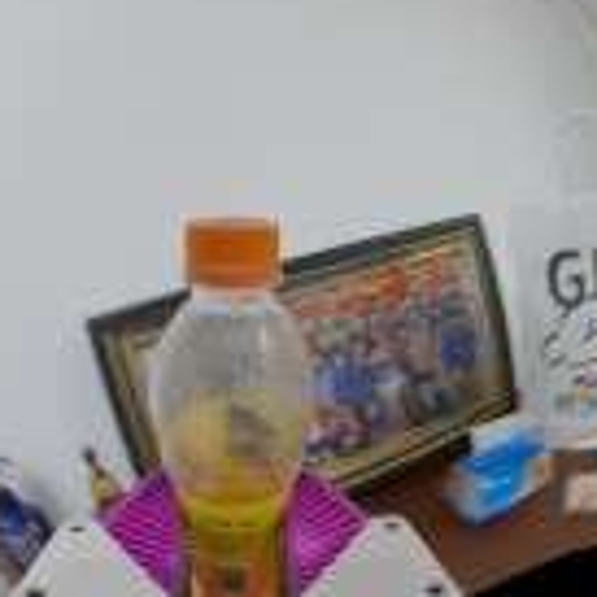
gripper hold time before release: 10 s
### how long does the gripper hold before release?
10 s

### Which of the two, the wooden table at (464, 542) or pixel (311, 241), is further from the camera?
pixel (311, 241)

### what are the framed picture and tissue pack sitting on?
a brown tabletop

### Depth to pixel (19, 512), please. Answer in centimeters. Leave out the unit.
28.2

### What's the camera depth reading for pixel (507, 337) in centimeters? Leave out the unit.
57.8

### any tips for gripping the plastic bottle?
Grip it gently around the body and keep it upright so the thin plastic doesn't get crushed.

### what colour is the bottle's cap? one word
Orange

